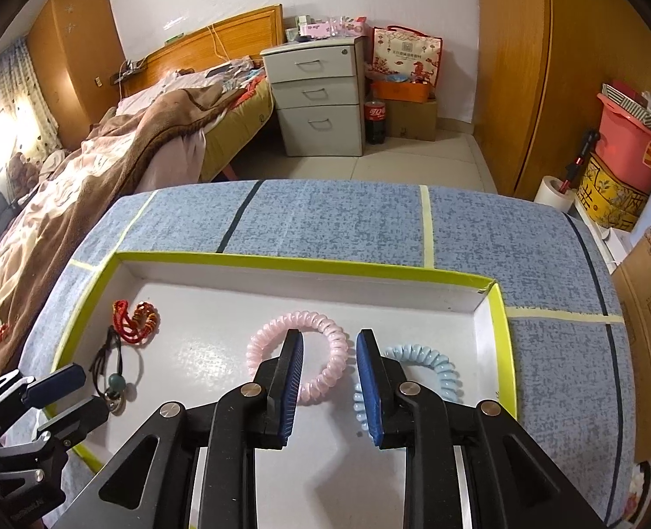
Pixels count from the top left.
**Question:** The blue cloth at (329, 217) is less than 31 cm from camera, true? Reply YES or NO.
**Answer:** YES

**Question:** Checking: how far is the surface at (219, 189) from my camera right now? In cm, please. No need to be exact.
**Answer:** 26

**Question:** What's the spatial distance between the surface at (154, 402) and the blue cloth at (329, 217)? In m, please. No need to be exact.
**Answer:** 0.18

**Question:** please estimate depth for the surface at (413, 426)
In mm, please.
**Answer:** 64

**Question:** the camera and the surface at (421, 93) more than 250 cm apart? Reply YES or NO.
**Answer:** NO

